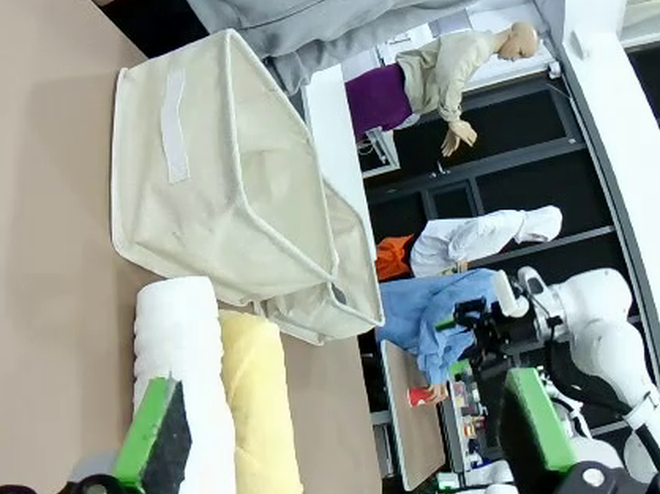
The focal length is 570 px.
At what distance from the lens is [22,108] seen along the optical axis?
416 millimetres

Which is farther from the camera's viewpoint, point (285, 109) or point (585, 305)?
point (585, 305)

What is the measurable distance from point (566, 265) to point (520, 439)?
153.76 inches

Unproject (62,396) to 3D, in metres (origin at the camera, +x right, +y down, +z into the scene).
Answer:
(-0.201, 0.114, 0.390)

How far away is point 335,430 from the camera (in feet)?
3.258

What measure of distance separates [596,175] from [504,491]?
2.590m

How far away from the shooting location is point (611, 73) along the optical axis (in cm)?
370.4

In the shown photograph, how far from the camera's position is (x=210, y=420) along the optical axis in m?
0.450

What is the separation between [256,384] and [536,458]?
1.685 feet

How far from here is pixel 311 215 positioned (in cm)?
76.2

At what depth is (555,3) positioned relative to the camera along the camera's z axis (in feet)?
11.471

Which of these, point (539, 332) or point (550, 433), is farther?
point (539, 332)

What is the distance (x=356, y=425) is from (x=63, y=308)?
0.820 m

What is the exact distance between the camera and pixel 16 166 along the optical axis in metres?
0.398

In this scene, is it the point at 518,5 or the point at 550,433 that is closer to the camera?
the point at 550,433

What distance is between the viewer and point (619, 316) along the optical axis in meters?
0.888

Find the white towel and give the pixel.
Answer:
(191, 392)

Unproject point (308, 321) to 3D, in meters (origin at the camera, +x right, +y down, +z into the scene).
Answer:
(-0.031, 0.109, 0.838)
